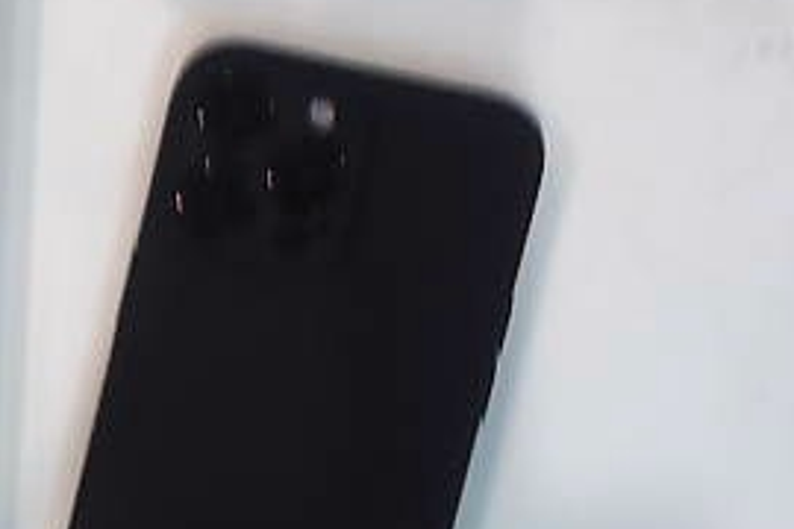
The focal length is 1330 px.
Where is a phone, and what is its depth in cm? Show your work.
Location: (339, 213)
Edge pixels: (101, 400), (461, 486)
Apparent size = sqrt((461 - 101)**2 + (486 - 400)**2) = 370 px
Real size ~ 7.9 cm
Depth = focal length * real size / apparent size = 1330 * 7.9 / 370 = 28.4 cm
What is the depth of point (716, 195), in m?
0.277
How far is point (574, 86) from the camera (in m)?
0.282
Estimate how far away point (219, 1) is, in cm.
29.6
